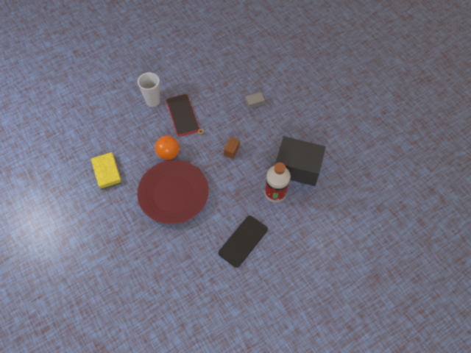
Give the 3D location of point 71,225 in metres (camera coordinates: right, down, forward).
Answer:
(-0.465, 0.139, 1.418)

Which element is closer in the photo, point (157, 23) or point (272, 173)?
point (272, 173)

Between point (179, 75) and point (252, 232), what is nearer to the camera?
point (252, 232)

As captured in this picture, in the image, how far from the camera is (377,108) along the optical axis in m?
1.62

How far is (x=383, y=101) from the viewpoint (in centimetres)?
163.4

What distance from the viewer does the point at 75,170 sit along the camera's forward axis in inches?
59.16

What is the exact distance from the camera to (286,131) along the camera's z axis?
157.5 cm

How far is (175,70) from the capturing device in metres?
1.69

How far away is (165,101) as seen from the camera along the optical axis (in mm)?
1627

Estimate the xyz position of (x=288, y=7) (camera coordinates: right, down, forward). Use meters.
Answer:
(0.193, -0.619, 1.832)

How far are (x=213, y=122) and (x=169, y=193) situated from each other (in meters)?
0.28

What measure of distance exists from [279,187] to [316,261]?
8.93 inches

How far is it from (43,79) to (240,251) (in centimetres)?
88.9

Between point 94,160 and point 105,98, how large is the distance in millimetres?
252

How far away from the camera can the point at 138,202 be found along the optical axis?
1428 mm

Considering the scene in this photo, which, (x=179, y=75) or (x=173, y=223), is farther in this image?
(x=179, y=75)

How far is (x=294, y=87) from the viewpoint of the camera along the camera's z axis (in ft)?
5.44
